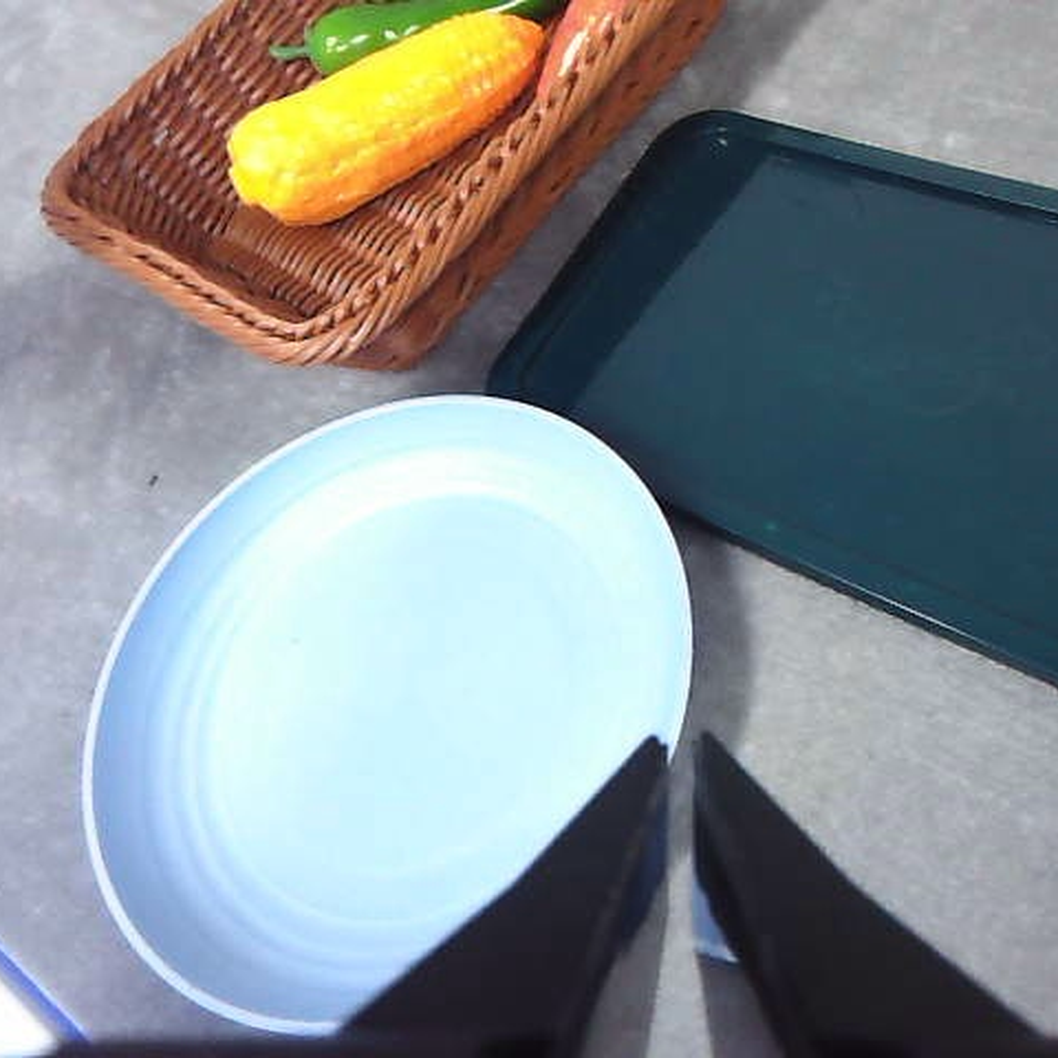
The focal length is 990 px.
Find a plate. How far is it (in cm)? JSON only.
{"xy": [393, 706], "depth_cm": 32.2}
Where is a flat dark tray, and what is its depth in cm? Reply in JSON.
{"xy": [968, 400], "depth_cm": 31.7}
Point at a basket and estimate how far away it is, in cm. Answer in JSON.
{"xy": [281, 276], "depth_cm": 40.7}
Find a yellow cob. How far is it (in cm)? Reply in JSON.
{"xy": [384, 113], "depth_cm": 38.9}
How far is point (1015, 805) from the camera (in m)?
0.265
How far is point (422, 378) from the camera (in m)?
0.383
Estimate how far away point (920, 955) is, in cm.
7.3
